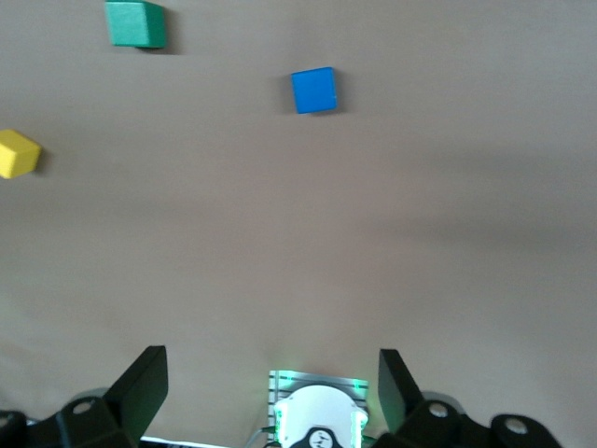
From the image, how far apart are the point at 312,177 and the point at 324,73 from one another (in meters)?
0.154

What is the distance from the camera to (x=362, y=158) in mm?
522

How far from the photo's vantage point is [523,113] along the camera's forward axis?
1.563 feet

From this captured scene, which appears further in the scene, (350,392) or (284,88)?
(350,392)

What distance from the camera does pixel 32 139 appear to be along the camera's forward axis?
56.1 cm

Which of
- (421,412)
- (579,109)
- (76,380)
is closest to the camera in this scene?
(421,412)

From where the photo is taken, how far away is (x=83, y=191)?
0.590m

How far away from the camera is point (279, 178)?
548 millimetres

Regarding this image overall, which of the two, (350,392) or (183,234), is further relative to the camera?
(350,392)

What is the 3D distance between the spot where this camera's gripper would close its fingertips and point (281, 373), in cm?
60.0

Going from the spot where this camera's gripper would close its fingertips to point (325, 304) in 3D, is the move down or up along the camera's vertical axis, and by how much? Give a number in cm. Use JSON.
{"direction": "down", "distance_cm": 7.9}

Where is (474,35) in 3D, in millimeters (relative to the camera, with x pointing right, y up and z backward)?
(216, 236, -446)

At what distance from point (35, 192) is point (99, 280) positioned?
0.184 metres

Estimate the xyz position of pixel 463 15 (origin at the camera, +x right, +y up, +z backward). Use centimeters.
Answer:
(19.9, 25.8, -43.8)

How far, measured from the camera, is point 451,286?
0.596 m

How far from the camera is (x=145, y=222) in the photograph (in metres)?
0.603

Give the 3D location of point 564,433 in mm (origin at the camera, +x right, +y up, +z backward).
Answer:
(519, -409, -705)

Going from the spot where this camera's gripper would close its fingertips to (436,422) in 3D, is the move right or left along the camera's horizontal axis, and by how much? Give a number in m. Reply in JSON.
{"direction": "right", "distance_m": 0.048}

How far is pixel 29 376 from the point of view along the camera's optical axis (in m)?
0.795

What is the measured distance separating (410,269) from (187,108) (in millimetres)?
424

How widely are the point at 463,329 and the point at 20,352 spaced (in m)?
0.901

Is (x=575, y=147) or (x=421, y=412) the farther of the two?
(x=575, y=147)

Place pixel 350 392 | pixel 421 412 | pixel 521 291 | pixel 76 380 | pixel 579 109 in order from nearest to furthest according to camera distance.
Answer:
pixel 421 412 < pixel 579 109 < pixel 521 291 < pixel 350 392 < pixel 76 380

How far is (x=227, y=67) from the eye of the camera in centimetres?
48.9

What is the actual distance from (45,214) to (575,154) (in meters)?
0.830

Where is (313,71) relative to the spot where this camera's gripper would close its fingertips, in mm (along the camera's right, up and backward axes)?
(27, 248, -276)

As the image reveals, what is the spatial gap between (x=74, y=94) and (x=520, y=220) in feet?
2.260
